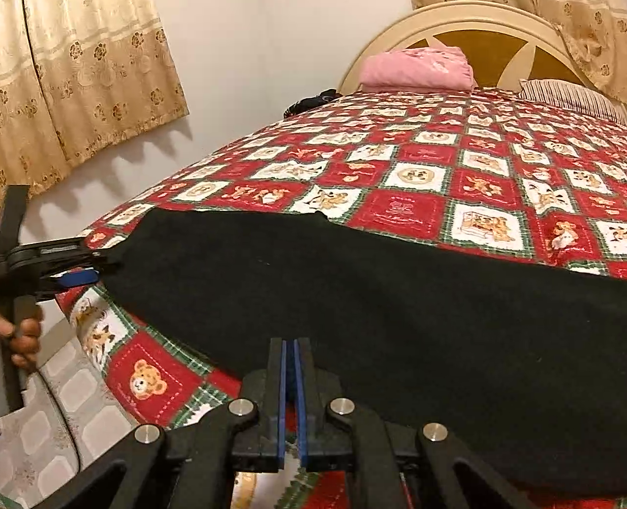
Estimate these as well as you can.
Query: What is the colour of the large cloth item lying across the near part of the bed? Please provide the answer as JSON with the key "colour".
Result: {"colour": "black"}
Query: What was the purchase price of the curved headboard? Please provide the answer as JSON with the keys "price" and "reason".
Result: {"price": null, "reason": "The price of the headboard cannot be determined from the photo."}
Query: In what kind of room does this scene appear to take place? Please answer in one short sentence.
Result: The scene appears to take place in a bedroom.
Query: How far does the spot at x=380, y=312 lie from the point of view of this shot (cm)? No need to be exact.
Result: 18 cm
